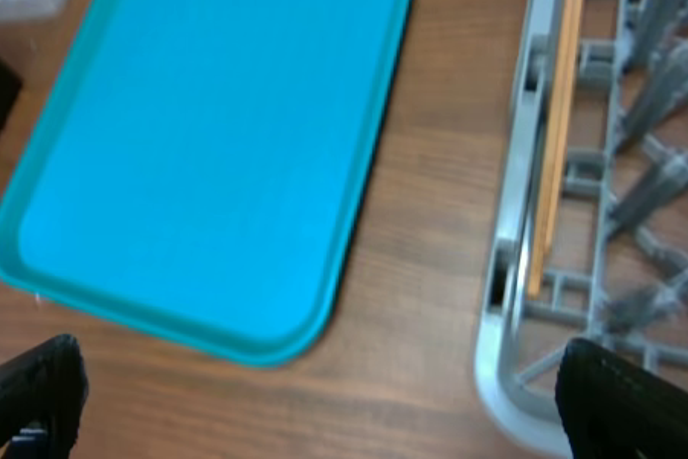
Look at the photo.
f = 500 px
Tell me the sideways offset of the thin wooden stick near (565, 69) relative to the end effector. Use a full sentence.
Centering the tool tip on the thin wooden stick near (565, 69) calls for a sideways translation of 14.2 centimeters to the right.

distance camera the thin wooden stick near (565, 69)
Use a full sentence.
The thin wooden stick near (565, 69) has a depth from the camera of 28.6 centimeters.

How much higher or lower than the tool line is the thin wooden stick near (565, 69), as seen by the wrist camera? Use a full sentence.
Aligning the fingers with the thin wooden stick near (565, 69), as seen in the wrist camera, takes a vertical move of 1.2 centimeters up.

